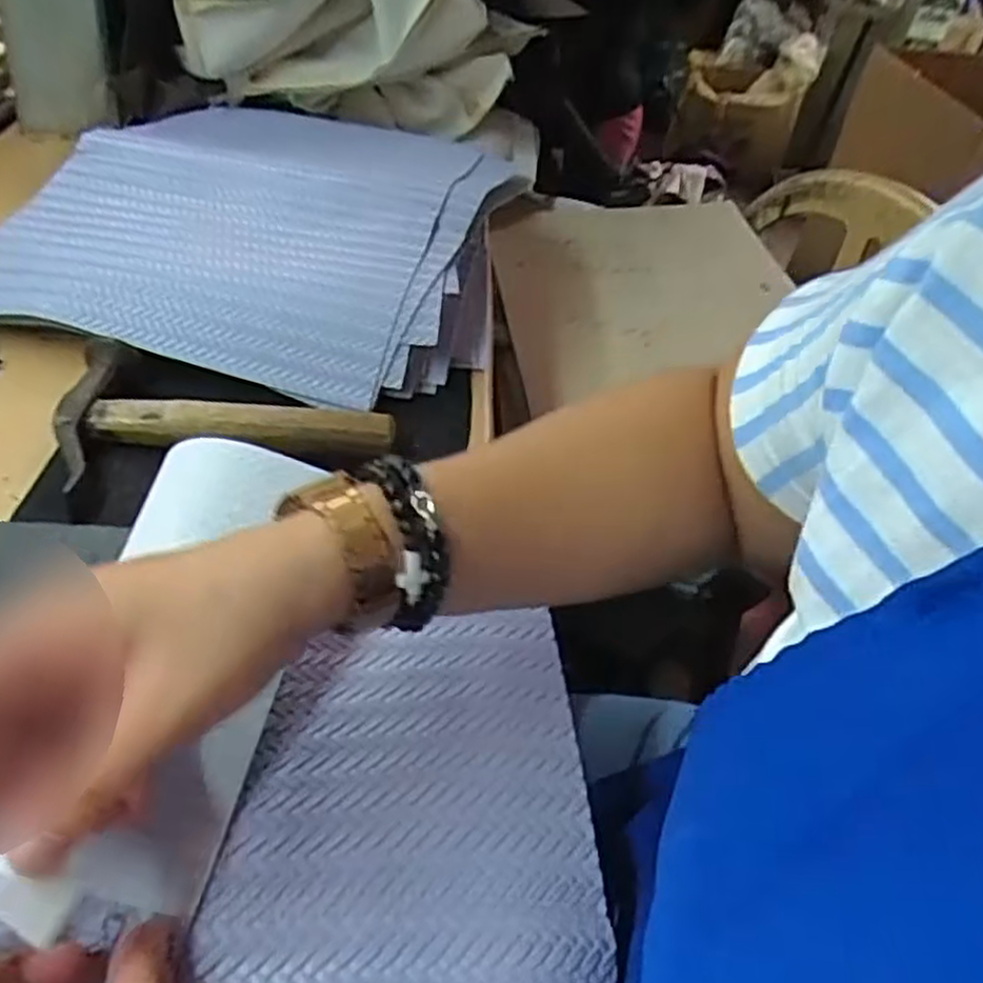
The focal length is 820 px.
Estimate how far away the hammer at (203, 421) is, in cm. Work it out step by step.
Opposite edges: (59, 453), (388, 414)
True size across the view ~ 20.3 cm
Size in pixels = sqrt((388 - 59)**2 + (453 - 414)**2) = 331 px
Distance = focal length * true size / size in pixels = 820 * 20.3 / 331 = 50.3 cm
